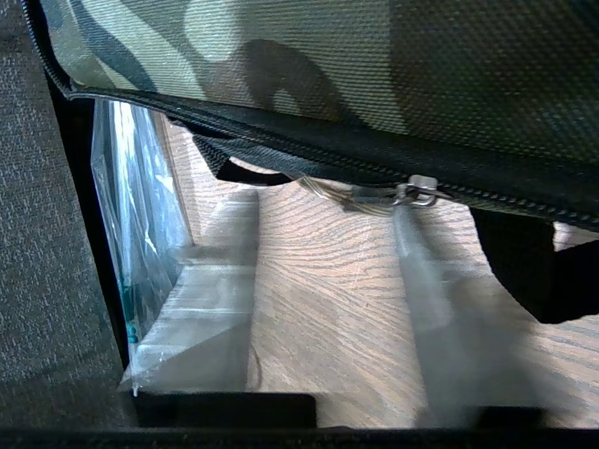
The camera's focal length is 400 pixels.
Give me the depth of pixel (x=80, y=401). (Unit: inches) Pixel (x=80, y=401) sits 22.9 inches from the camera.
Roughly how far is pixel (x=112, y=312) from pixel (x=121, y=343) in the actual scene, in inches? The distance of pixel (x=112, y=312) from pixel (x=121, y=343) is about 2.3 inches.
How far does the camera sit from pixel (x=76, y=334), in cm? Seen from the camera, pixel (x=76, y=334) lies at a depth of 56.0 centimeters.
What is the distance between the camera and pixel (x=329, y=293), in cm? The distance from the camera to pixel (x=329, y=293) is 36.9 centimeters.
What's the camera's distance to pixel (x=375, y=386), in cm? The camera is separated from pixel (x=375, y=386) by 36.0 centimeters.
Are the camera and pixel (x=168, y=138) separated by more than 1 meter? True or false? False.
